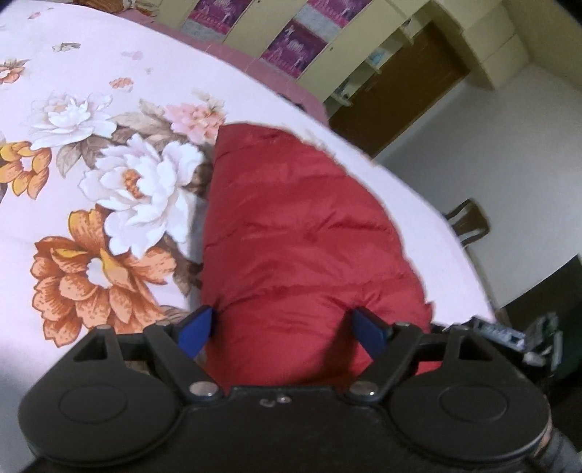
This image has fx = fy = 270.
Q: From this vantage point, how far off is the spot at pixel (261, 362), in cm?
A: 11.3cm
Q: What's the difference between how far the spot at pixel (265, 22) is and how far the spot at pixel (278, 206) is from the camera, in cm?
A: 150.9cm
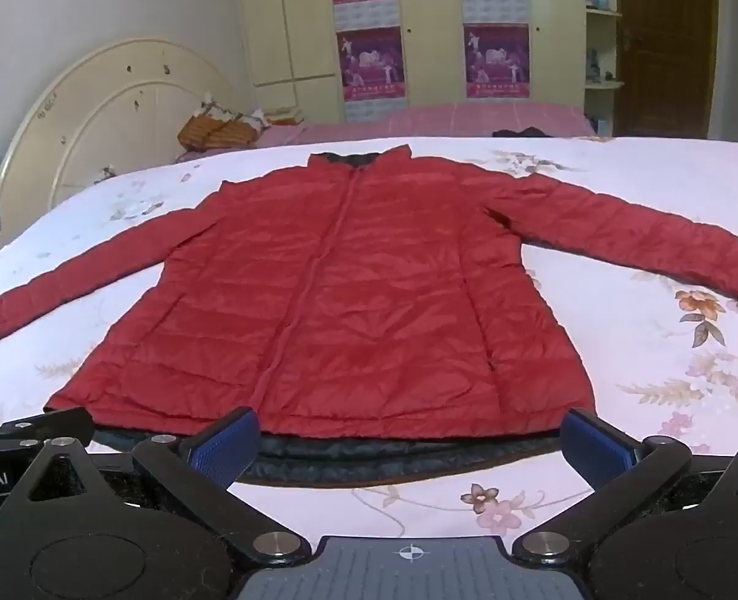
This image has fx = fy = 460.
Q: From this vantage point, how far off is the spot at pixel (249, 53), in cm?
A: 251.2cm
Q: What's the difference between how far the spot at pixel (465, 87) is and how far the spot at pixel (161, 307) is from the camera, in cm?
A: 201.2cm
